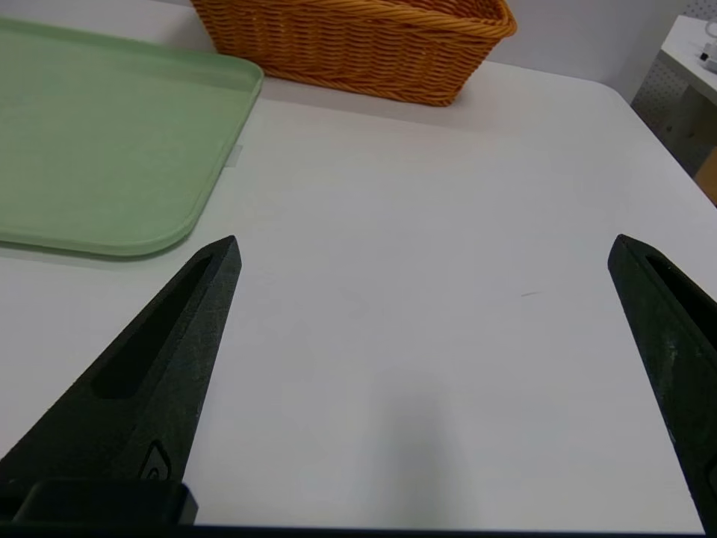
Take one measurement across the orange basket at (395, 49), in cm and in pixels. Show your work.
Actual size ~ 23.8 cm
Edges: (221, 53), (488, 53)
Size in the image = 488 - 221 = 267 px
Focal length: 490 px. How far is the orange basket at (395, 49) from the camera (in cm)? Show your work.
Depth = focal length * actual size / size in the image = 490 * 23.8 / 267 = 43.7 cm
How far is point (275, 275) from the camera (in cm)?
26.6
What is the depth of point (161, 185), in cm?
30.3
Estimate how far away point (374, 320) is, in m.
0.254
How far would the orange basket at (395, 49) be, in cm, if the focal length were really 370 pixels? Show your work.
Depth = focal length * actual size / size in the image = 370 * 23.8 / 267 = 33.0 cm
